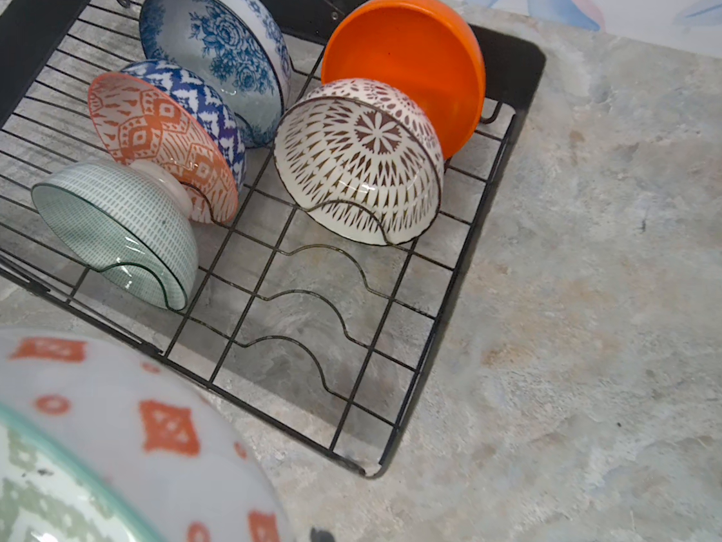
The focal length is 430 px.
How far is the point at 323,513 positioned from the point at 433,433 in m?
0.088

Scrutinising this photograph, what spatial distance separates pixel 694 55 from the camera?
411 millimetres

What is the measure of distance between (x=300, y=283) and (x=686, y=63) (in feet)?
1.159

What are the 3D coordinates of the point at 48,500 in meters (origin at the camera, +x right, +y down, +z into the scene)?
(-0.089, 0.061, 0.106)

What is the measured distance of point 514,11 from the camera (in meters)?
0.434

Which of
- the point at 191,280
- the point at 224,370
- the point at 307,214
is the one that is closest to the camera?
the point at 191,280

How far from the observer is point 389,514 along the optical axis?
0.899ft

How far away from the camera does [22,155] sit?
361 millimetres

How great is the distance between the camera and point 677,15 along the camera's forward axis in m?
0.400

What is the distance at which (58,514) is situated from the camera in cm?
10.7

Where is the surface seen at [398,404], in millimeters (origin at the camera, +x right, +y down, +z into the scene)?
(23, 87, 298)

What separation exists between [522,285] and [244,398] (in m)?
0.214

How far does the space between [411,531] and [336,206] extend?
21.6cm

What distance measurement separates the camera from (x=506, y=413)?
11.84 inches

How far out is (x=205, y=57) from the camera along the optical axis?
0.347 m

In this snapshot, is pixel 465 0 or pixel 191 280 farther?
pixel 465 0

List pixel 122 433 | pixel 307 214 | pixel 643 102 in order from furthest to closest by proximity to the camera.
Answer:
pixel 643 102
pixel 307 214
pixel 122 433

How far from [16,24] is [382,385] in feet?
1.332

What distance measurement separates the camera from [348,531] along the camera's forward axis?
26.9 centimetres

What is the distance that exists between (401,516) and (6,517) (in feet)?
0.748

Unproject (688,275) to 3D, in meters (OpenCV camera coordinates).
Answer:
(0.222, 0.006, 0.342)

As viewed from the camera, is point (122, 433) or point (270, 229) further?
point (270, 229)
